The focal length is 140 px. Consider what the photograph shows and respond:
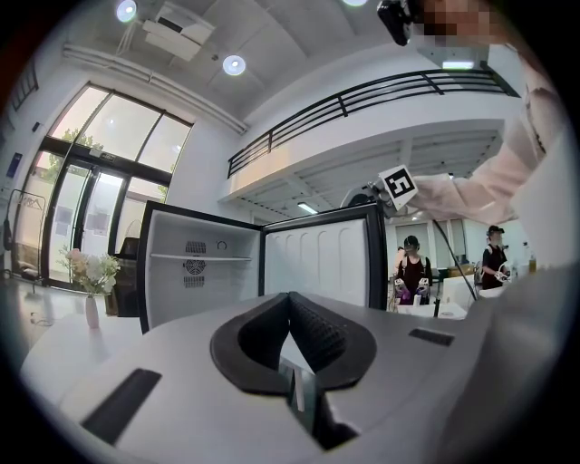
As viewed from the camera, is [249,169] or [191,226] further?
[249,169]

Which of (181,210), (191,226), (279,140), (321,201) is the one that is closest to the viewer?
(181,210)

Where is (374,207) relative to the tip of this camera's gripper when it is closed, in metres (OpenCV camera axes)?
(0.205, -0.098, 0.195)

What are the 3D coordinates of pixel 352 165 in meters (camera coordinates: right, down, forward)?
(1.149, -1.106, 2.237)

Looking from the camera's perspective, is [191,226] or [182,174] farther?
[182,174]

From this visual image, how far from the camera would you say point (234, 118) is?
3286mm

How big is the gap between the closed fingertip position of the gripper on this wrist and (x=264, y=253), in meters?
0.43

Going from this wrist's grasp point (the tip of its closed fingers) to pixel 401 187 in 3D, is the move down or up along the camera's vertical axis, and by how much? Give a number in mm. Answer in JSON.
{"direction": "up", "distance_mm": 138}

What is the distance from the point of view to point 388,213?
28.9 cm

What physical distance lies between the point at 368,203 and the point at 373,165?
2498 mm

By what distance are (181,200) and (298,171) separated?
2676 mm

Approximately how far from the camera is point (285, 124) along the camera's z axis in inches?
97.92

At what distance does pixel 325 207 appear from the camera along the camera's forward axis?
4082 mm

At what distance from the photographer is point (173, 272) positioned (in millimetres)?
431

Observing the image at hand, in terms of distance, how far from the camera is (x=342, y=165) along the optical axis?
2277 millimetres

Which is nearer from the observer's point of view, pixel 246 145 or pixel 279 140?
pixel 279 140

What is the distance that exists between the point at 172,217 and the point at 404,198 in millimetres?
593

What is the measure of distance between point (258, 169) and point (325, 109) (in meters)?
1.65

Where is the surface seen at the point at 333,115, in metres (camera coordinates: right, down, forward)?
(0.730, -1.792, 1.795)

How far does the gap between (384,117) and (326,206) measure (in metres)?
2.89

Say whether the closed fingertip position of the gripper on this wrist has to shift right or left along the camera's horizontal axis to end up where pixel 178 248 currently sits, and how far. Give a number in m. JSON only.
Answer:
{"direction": "left", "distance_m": 0.451}

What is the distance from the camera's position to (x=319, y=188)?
3109mm

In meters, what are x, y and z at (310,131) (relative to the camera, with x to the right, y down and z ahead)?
(0.338, -1.481, 1.884)

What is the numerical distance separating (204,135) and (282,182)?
269.6cm

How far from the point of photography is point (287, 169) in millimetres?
2078

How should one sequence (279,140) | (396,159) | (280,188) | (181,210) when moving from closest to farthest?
(181,210)
(396,159)
(279,140)
(280,188)

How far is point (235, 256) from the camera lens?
25.15 inches
